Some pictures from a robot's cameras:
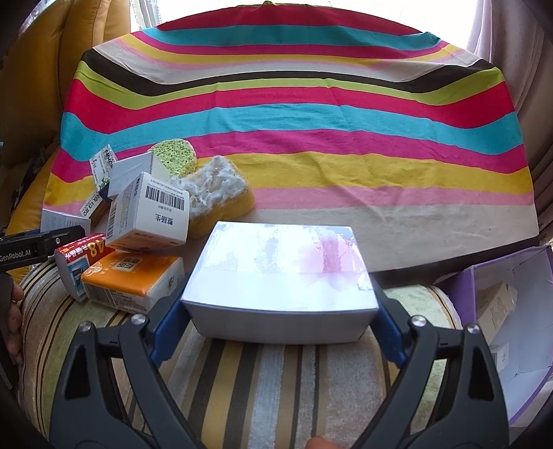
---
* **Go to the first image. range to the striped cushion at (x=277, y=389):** 78 millimeters
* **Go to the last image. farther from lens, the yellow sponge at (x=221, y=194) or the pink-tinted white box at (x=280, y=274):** The yellow sponge
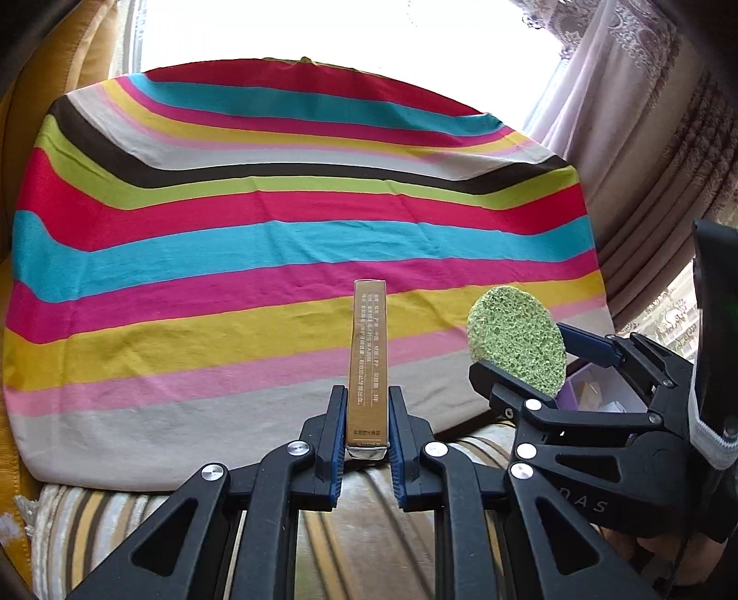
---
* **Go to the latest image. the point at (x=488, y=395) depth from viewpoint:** 132 millimeters
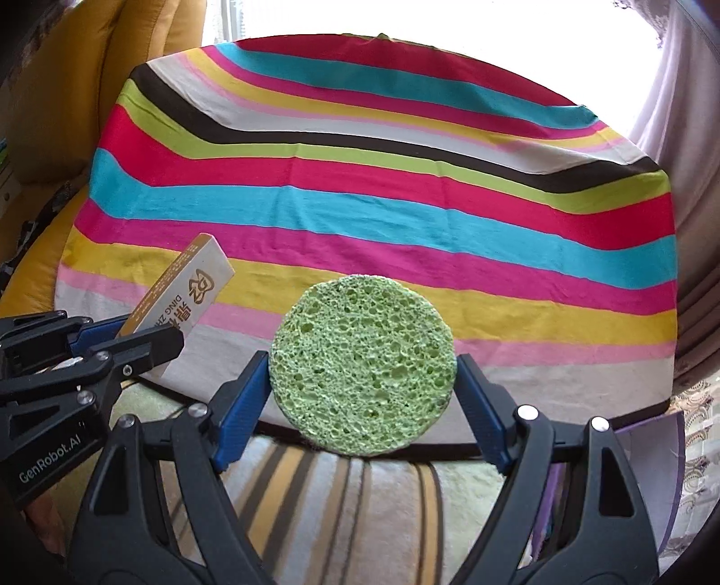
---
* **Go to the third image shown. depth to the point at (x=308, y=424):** 92 millimeters
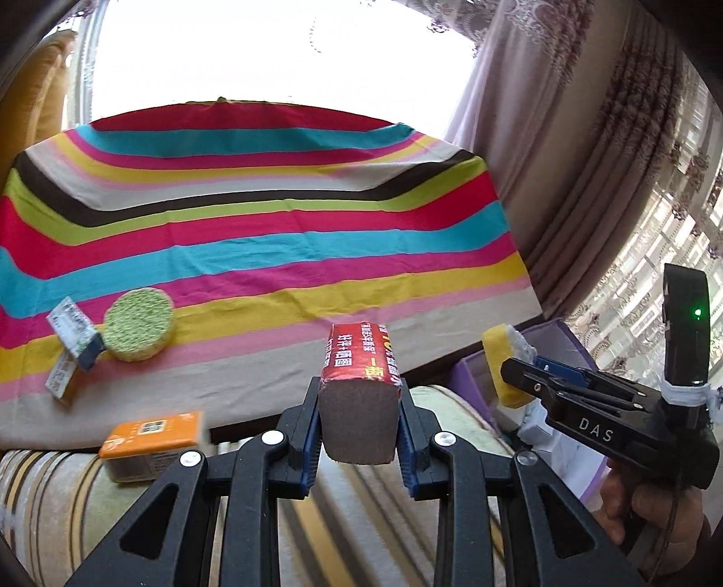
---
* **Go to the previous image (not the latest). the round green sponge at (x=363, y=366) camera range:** 103 millimeters
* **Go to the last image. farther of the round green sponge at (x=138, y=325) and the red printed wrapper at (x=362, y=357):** The round green sponge
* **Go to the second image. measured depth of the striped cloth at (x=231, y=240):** 245 millimeters
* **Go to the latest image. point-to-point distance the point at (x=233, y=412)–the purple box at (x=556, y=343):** 520 millimeters
